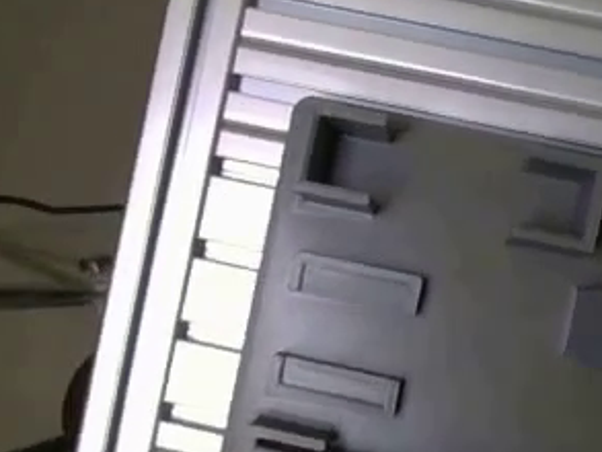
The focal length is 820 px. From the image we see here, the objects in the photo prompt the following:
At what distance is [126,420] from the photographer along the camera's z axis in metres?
0.39

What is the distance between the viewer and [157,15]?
121.9 centimetres

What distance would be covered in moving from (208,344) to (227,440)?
47 mm

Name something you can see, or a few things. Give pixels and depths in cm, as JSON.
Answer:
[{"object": "grey tray", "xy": [483, 366], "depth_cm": 35.6}]

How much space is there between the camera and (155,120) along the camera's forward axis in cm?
39.7

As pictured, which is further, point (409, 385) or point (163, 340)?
point (163, 340)

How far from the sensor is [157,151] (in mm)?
396

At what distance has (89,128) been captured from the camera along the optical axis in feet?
4.00

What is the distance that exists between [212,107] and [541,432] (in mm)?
213

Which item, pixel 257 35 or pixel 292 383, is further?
pixel 257 35

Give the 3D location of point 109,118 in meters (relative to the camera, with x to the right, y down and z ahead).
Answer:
(-0.270, -0.151, 1.215)

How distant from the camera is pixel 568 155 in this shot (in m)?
0.32

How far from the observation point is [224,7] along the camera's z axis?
0.40 meters

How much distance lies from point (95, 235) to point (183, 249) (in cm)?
84.8

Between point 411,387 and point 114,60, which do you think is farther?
point 114,60

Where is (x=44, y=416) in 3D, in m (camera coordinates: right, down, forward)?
(-0.371, 0.277, 1.193)

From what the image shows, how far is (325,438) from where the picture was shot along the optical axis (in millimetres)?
350

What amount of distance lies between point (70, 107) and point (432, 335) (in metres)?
0.97
